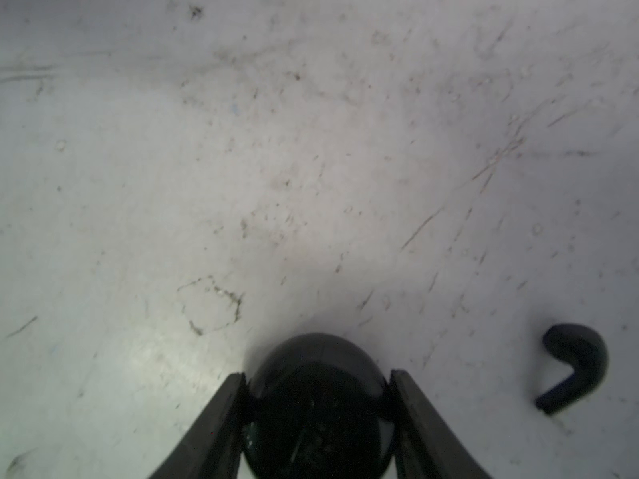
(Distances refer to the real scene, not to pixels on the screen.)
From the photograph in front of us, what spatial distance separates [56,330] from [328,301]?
0.341 feet

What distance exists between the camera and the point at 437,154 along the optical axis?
105mm

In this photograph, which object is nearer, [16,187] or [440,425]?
[440,425]

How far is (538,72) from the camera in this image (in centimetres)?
10.6

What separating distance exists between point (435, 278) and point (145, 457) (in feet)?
0.413

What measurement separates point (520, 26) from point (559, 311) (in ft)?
0.346

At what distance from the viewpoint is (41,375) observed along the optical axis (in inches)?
3.96

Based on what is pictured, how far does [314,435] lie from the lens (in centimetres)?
7.8

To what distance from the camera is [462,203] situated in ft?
0.343

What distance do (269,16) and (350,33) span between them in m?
0.033

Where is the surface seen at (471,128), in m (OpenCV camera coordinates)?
(0.060, -0.041, 0.105)

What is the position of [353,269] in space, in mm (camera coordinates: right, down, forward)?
(13, 10, 103)

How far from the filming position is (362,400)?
0.081 m

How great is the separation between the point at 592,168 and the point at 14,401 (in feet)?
0.775

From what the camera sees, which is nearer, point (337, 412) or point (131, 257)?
point (337, 412)

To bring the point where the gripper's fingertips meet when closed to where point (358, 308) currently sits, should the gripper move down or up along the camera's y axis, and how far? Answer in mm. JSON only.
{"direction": "up", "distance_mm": 24}

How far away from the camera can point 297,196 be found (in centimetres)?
10.3

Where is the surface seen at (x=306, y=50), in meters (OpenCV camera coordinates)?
(-0.005, -0.070, 0.105)

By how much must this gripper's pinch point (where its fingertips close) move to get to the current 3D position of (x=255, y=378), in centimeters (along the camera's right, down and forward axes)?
(-2.0, -0.5, -0.6)

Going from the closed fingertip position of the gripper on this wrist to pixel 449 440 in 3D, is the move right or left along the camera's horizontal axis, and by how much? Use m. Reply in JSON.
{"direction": "right", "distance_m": 0.032}

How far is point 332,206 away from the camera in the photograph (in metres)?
0.103

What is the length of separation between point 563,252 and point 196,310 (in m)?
0.142

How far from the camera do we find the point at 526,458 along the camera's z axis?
103mm

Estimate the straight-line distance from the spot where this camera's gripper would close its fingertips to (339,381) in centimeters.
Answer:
1.8

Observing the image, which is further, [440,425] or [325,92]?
[325,92]
